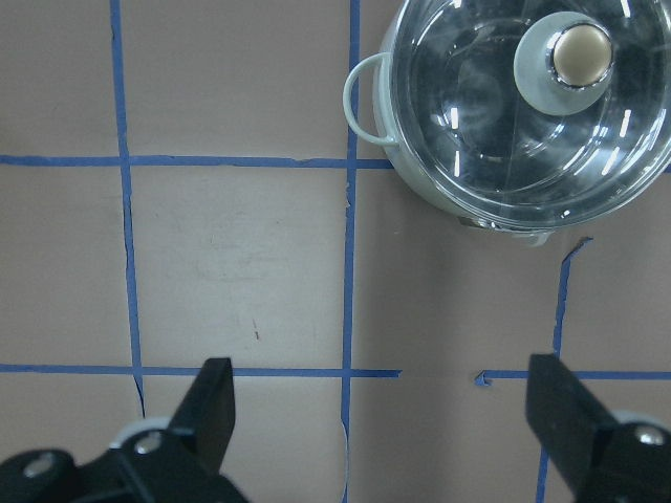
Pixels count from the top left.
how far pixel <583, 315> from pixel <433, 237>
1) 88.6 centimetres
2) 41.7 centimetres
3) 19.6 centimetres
3
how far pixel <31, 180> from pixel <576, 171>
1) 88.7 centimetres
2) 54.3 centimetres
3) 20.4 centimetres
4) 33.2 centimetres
2
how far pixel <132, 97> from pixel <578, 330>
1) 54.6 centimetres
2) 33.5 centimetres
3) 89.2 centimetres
1
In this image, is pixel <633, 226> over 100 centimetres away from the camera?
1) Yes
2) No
2
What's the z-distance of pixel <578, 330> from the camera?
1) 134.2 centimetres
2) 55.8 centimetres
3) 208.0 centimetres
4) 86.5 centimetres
2
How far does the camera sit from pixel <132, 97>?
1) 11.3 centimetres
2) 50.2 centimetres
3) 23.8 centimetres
2
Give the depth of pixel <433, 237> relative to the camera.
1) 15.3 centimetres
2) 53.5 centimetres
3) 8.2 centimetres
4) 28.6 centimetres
2
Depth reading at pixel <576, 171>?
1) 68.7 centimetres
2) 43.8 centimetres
2
